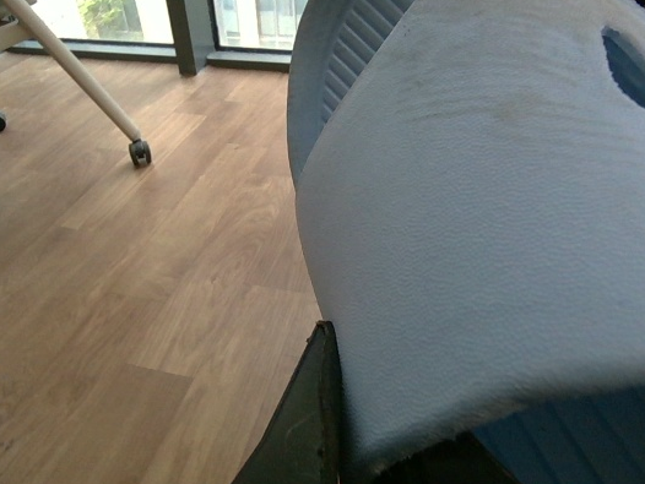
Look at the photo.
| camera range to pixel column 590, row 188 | 0.064 metres |
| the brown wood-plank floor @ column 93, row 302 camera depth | 0.778 metres |
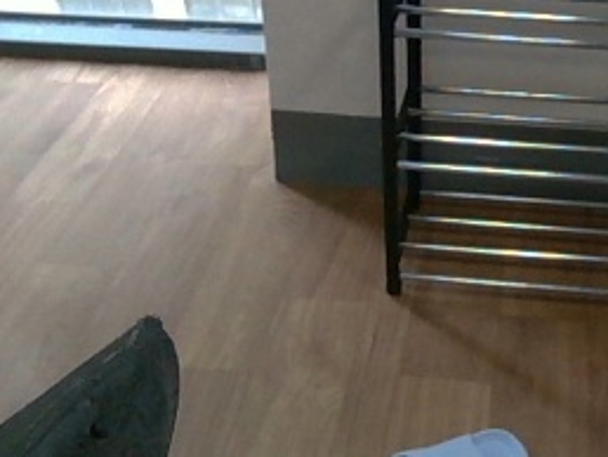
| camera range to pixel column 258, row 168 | 1.319 metres |
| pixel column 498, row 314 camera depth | 1.014 metres |
